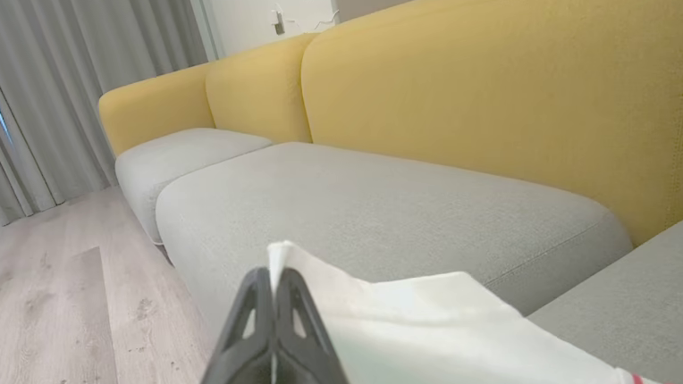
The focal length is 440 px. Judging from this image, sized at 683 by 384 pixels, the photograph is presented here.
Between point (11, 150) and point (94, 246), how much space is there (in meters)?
1.487

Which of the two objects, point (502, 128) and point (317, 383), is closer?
point (317, 383)

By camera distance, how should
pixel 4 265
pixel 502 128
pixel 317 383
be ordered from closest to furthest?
pixel 317 383 → pixel 502 128 → pixel 4 265

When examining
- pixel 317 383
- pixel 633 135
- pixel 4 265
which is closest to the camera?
pixel 317 383

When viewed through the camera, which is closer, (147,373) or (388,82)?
(147,373)

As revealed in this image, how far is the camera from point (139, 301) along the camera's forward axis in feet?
4.423

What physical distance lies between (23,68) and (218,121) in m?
1.532

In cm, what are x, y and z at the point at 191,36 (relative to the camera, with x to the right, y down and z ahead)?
(-112.0, -117.0, 327.9)

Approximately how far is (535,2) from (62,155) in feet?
10.307

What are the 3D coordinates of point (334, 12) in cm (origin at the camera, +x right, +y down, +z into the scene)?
(-3.4, -68.8, 179.1)

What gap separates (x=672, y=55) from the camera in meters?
0.651

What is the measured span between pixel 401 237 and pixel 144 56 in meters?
3.080

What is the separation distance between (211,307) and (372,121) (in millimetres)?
702

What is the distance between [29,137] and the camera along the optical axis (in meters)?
2.788

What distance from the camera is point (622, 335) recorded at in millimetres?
384

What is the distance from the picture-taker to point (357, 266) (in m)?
0.596

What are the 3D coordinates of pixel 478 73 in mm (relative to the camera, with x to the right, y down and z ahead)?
(254, -221, 905)

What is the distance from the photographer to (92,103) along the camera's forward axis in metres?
2.978

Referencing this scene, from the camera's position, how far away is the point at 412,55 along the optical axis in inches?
41.38

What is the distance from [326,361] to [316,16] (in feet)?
6.427

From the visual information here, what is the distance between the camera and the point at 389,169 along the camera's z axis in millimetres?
979

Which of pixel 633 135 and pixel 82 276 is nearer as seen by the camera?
pixel 633 135

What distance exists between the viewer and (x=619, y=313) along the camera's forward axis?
415 millimetres
